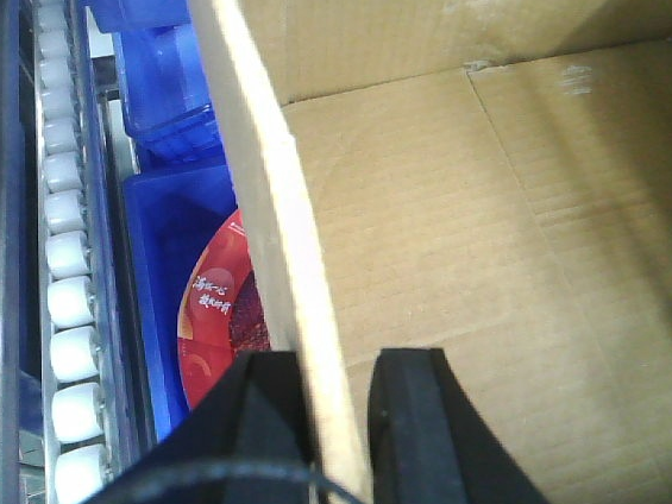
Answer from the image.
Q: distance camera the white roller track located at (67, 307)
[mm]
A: The depth is 402 millimeters.
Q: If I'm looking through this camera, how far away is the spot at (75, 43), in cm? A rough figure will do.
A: 55 centimeters.
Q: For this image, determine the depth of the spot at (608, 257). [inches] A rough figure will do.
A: I'd say 13 inches.
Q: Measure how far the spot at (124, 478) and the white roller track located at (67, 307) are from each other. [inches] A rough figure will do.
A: Estimated: 14 inches.
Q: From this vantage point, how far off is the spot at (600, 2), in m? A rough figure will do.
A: 0.35 meters, roughly.
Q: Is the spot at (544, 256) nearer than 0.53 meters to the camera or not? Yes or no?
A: Yes
